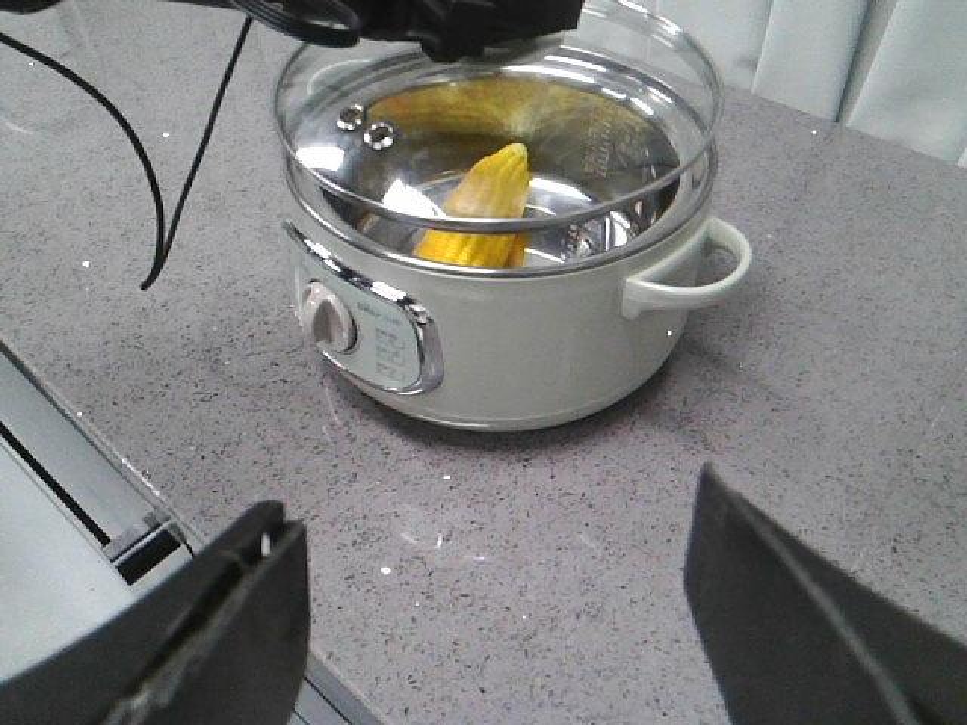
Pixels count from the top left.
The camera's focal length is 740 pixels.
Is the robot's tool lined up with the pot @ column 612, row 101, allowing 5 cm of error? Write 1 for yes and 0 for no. 0
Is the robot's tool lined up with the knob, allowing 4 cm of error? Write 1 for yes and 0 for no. 0
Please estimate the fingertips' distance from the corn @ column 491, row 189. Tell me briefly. Looks like 36.2 cm.
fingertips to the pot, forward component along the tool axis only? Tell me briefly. Something like 39.8 cm.
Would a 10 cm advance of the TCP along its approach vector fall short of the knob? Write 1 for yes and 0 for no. 1
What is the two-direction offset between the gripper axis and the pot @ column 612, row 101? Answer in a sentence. Go 7.8 cm to the right and 4.9 cm up.
